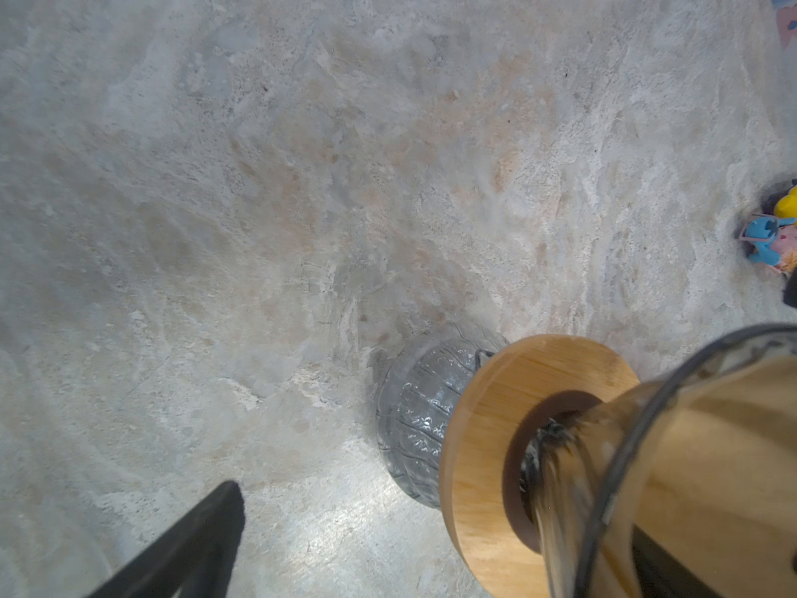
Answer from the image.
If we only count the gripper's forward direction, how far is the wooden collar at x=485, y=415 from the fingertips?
0.029 meters
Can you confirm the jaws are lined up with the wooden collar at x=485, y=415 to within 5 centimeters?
Yep
